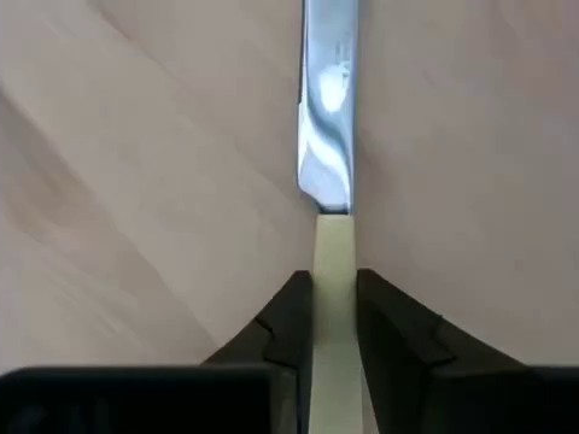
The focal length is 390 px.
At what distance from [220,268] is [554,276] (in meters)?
0.093

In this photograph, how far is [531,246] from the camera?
4.14 inches

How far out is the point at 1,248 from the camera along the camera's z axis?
0.127 m

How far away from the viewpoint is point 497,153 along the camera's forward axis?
0.109 metres

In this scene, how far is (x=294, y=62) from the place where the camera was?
4.68 inches

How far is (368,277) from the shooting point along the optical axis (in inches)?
3.90

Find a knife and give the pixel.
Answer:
(327, 157)

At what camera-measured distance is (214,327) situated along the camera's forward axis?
0.115 m

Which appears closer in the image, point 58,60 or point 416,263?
point 416,263

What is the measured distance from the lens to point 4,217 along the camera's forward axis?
0.128 m

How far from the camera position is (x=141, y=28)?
127mm

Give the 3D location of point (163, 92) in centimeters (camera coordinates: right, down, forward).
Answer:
(-4.0, -3.9, 12.4)

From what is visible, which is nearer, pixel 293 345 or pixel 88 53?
pixel 293 345

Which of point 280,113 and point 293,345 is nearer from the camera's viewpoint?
point 293,345

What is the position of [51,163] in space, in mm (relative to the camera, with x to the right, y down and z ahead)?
(-77, -17, 127)

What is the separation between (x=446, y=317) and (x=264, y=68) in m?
0.090

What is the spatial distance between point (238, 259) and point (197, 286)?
15 millimetres
